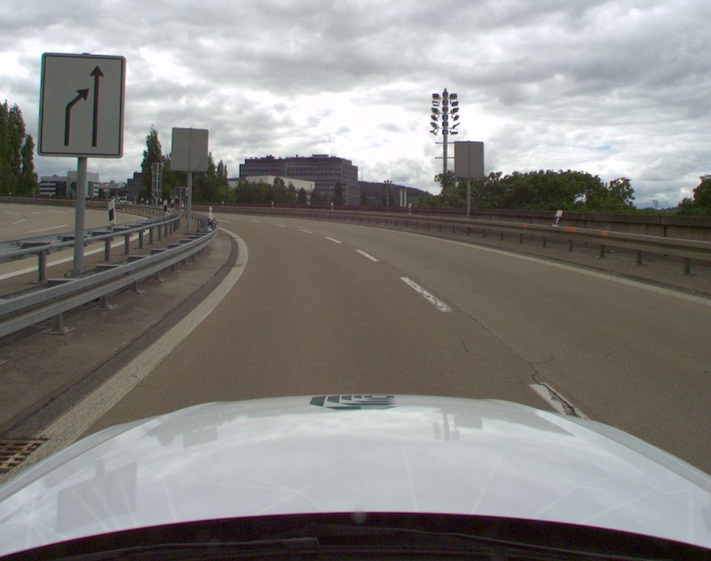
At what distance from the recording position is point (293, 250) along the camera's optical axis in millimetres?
16599

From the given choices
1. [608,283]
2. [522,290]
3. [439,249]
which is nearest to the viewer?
[522,290]

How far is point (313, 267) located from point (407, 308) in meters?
5.27

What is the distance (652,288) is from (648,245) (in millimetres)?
2053

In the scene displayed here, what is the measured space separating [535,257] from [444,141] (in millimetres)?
42521

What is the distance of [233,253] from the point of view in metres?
16.4

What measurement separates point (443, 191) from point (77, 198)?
4046 centimetres

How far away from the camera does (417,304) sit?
25.4 feet

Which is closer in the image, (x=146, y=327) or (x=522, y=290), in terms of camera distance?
(x=146, y=327)

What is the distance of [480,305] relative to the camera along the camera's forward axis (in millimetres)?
7424

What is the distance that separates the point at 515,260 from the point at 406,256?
287 cm

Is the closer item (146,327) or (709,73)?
(146,327)

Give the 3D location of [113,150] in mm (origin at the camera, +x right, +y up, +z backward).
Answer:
(-3835, 2016, -7867)

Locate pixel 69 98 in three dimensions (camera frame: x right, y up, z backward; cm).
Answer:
(-451, 281, -770)

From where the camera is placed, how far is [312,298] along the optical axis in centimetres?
831

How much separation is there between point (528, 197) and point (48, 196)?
50.9 metres

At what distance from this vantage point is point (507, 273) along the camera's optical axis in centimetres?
1044

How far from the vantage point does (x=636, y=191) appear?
45.1m

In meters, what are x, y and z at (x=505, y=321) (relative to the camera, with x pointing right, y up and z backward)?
(1.83, -0.47, -6.56)

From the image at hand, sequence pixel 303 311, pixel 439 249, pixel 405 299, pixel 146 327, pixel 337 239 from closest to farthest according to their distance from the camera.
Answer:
pixel 146 327
pixel 303 311
pixel 405 299
pixel 439 249
pixel 337 239

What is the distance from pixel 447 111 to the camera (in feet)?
172

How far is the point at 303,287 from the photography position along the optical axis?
30.9 ft

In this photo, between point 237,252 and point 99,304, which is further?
point 237,252
